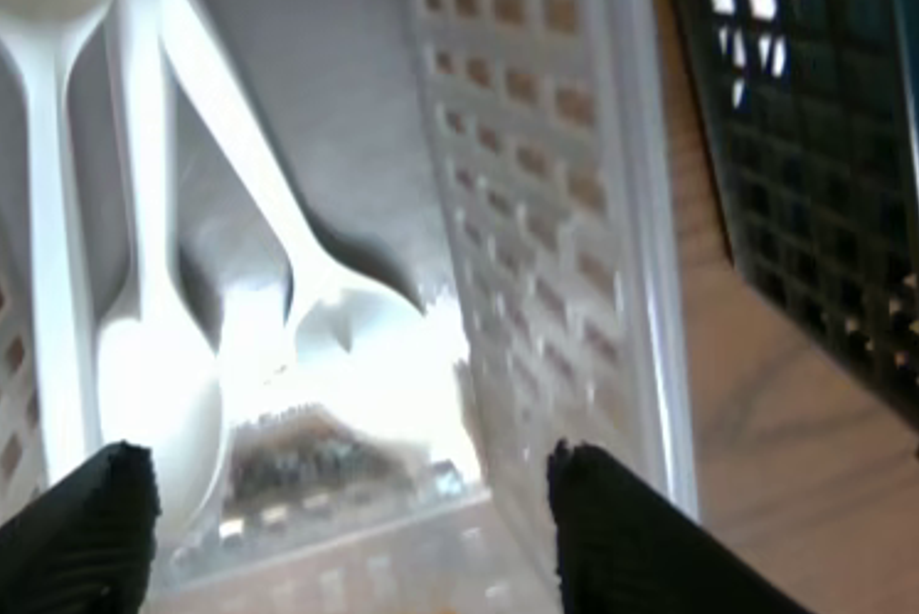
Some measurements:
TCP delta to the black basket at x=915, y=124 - 3.4 inches to the right, then 1.2 inches up, then 1.7 inches forward
